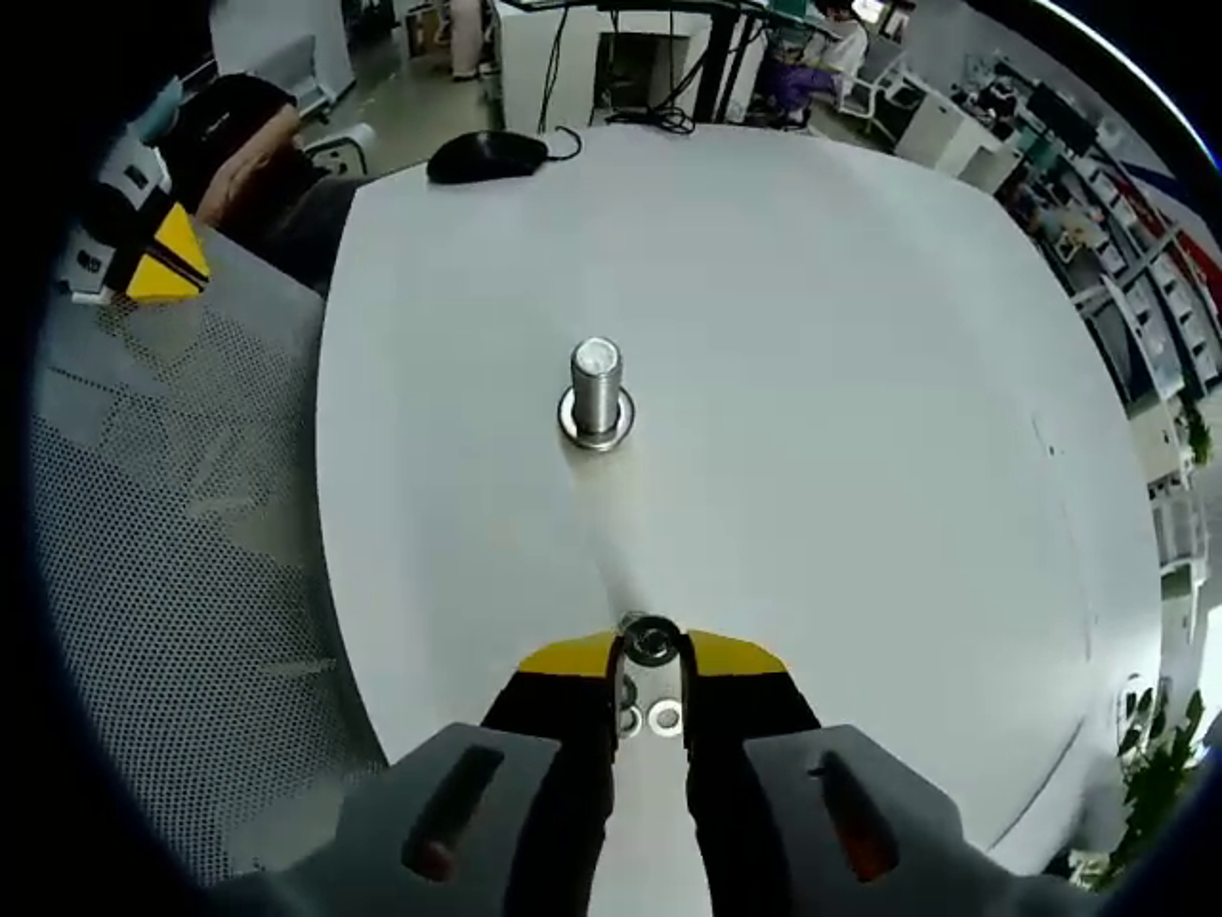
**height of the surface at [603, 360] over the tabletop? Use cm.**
6.6 cm

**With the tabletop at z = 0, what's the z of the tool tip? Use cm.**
5.1 cm

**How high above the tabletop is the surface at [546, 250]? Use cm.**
0.0 cm

